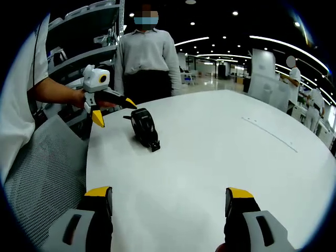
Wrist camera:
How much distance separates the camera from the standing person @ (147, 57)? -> I'd estimate 651 millimeters.
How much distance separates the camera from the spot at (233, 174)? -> I'd estimate 183 millimeters.
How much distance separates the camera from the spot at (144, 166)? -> I'd estimate 225 millimeters.
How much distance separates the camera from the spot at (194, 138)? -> I'd estimate 295 millimeters.
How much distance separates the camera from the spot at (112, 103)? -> I'd estimate 301 millimeters.
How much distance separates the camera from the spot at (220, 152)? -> I'd estimate 238 millimeters.
